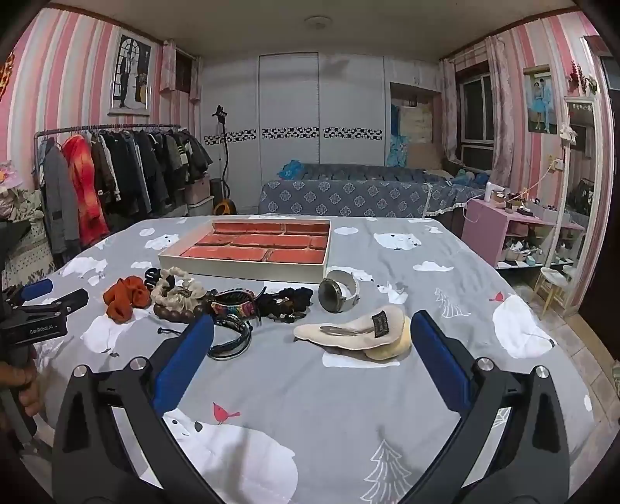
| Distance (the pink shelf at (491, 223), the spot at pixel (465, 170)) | 6 feet |
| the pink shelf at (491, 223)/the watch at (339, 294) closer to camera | The watch |
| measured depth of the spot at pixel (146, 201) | 5 feet |
